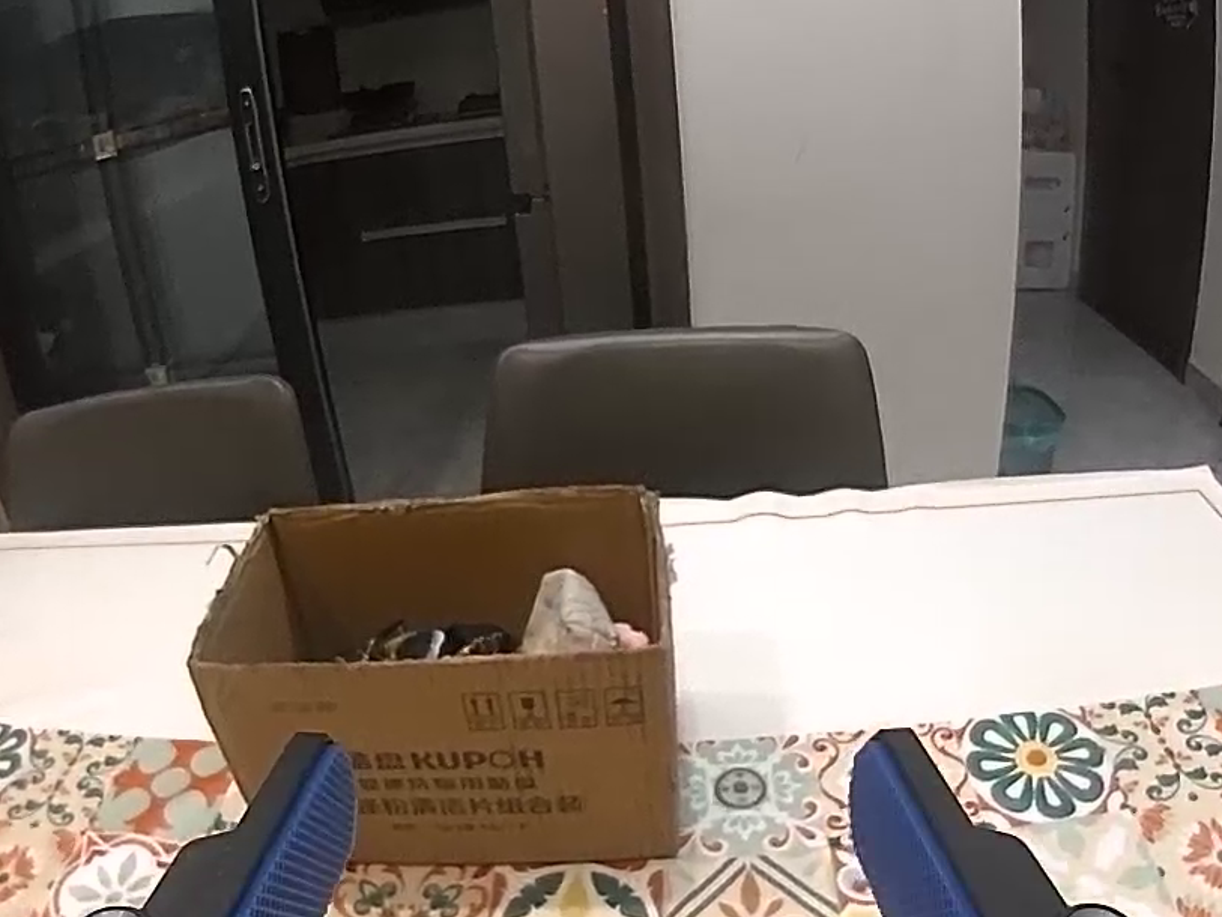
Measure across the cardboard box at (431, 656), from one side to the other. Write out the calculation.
Real size ≈ 20.2 cm
Edge pixels: (427, 502), (437, 859)
Apparent size = sqrt((437 - 427)^2 + (859 - 502)^2) = 357 px
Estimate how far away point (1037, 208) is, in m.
3.32
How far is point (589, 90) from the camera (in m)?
1.59
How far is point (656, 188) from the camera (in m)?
1.48
